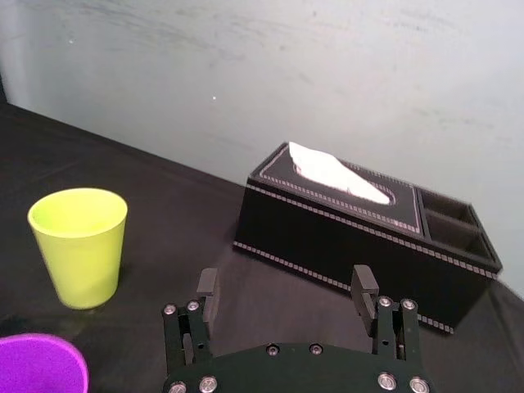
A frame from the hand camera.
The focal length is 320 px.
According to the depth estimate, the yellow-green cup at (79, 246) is 218 mm from the camera.
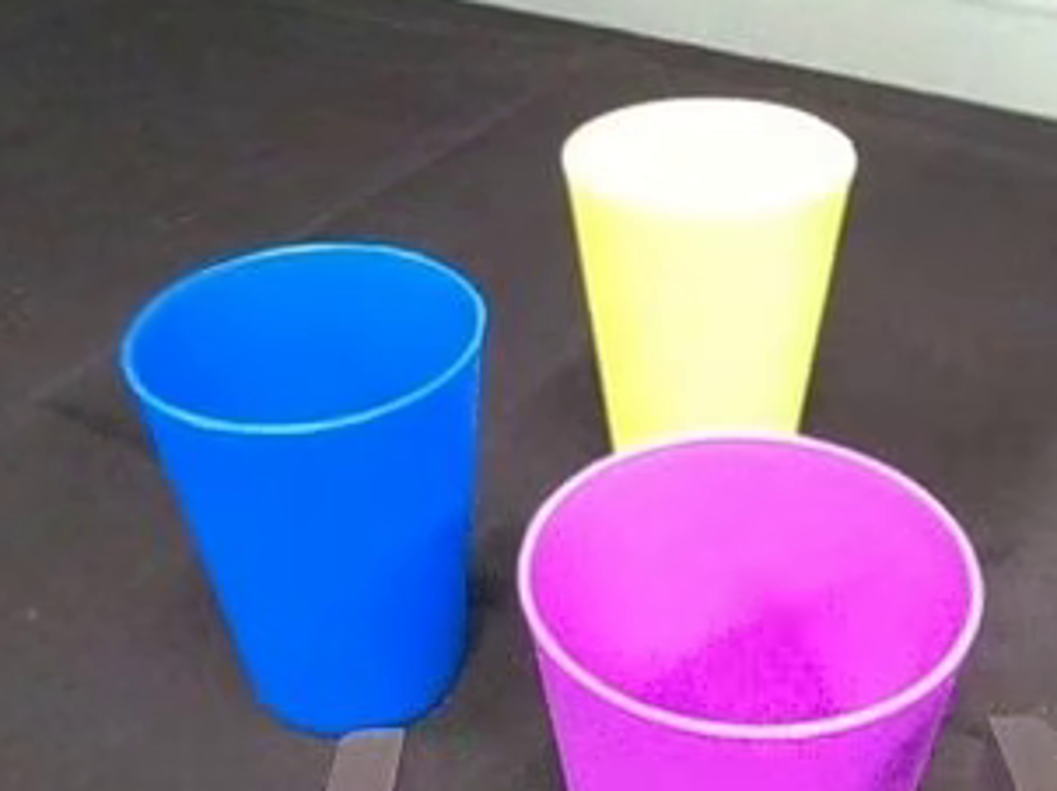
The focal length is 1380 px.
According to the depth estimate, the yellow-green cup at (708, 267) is 284 mm from the camera.
